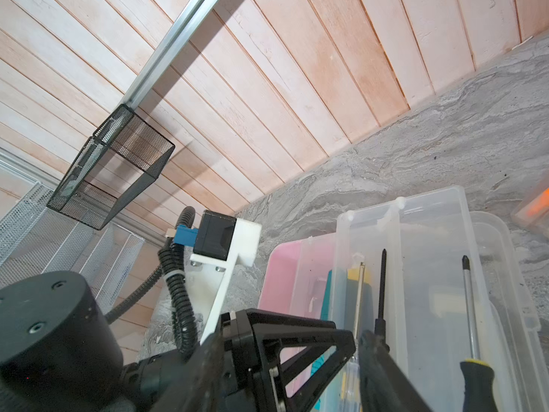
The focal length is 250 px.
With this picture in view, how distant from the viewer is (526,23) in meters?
0.392

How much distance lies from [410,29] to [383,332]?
465 millimetres

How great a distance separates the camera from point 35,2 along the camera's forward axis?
1.572 ft

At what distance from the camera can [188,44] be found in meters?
0.496

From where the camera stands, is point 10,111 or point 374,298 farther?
point 10,111

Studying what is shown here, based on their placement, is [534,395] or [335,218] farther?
[335,218]

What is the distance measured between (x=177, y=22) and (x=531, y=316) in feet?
1.968

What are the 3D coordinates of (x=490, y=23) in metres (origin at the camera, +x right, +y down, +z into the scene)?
(0.361, -0.284, 0.400)

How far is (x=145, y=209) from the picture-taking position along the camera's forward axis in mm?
887

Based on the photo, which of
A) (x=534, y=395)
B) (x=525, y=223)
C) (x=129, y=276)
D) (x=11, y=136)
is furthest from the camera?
(x=129, y=276)

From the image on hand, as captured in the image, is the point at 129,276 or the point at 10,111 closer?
the point at 10,111

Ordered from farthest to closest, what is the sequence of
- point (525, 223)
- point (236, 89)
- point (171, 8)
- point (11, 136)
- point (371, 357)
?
1. point (11, 136)
2. point (236, 89)
3. point (171, 8)
4. point (525, 223)
5. point (371, 357)

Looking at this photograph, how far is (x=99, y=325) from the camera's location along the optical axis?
0.141 meters

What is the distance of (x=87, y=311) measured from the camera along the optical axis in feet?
0.435

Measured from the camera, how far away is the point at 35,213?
0.703 meters

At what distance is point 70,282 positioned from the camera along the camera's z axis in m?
0.139

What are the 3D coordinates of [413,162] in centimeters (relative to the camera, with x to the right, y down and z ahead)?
(23.9, -7.0, 41.9)

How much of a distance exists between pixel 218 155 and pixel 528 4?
65.2cm

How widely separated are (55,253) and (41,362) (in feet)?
2.627

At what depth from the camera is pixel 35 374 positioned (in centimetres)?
11.3

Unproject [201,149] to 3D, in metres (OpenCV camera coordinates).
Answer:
(-0.193, -0.139, 0.672)

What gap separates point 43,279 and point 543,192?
0.443 metres

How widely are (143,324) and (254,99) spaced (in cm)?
77.4
